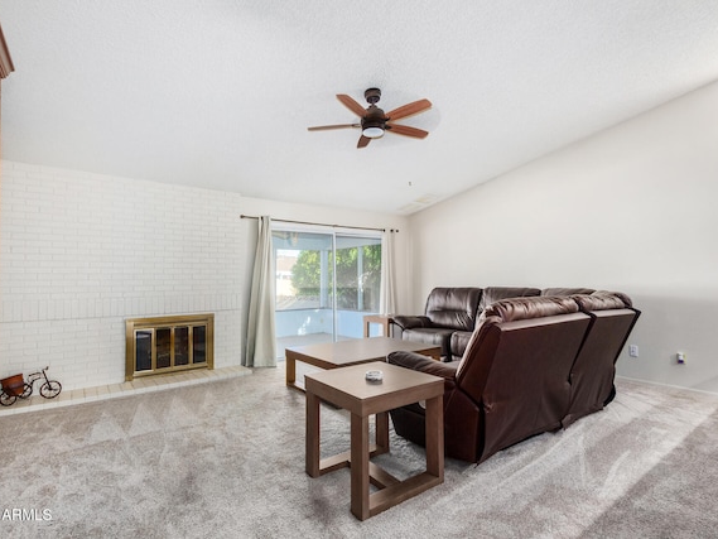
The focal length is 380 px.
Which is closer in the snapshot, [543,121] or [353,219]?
[543,121]

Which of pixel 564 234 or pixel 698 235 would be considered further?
pixel 564 234

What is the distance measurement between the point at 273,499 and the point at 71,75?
9.62 feet

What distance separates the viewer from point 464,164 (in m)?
5.03

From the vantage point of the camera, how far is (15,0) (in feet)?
6.57

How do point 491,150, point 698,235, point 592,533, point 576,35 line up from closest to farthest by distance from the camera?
point 592,533
point 576,35
point 698,235
point 491,150

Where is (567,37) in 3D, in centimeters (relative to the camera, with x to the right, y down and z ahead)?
(157, -175, 285)

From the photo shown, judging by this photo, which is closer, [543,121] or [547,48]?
[547,48]

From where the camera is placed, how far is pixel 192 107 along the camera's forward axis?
312 centimetres

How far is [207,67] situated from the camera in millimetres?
2647

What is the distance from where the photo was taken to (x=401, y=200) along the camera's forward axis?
20.0 feet

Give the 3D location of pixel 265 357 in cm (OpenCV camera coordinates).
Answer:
(-122, 116, 504)

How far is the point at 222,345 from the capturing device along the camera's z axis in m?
4.81

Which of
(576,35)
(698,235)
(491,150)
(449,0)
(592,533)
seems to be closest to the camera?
(592,533)

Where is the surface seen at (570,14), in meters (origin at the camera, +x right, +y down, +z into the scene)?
(1.47, -1.77, 2.63)

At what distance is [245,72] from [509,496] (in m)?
3.12

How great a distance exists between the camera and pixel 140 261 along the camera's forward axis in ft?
14.2

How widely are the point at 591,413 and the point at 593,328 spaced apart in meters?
0.99

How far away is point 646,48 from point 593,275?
242 cm

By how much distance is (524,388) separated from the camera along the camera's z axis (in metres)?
2.31

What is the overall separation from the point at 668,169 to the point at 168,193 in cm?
549

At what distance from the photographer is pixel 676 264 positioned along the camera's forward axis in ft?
12.7

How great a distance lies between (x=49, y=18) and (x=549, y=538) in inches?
142
